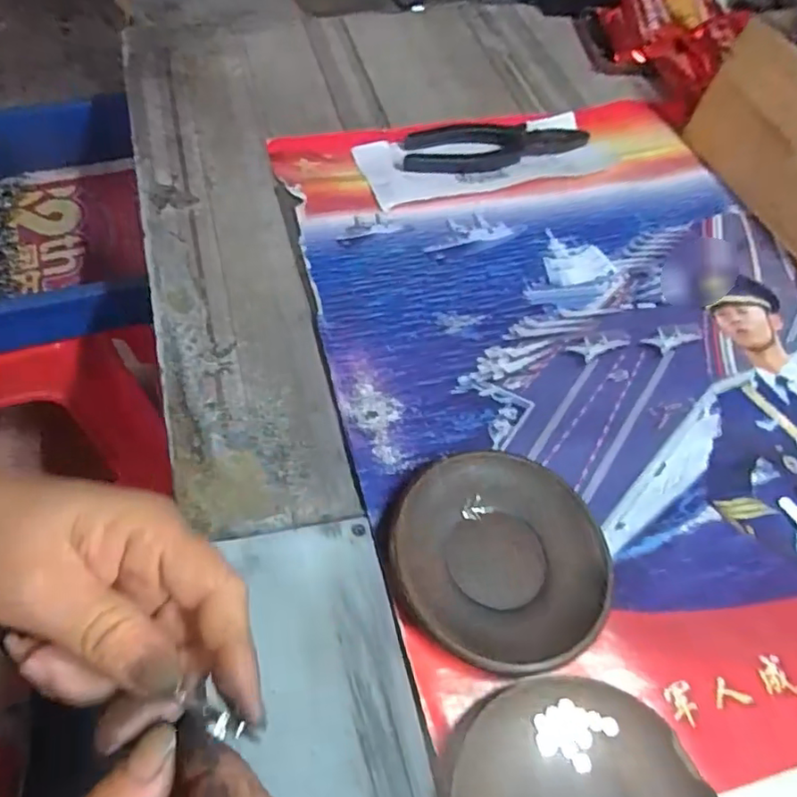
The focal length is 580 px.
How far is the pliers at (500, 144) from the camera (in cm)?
48.5
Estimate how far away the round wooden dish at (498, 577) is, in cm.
30.7
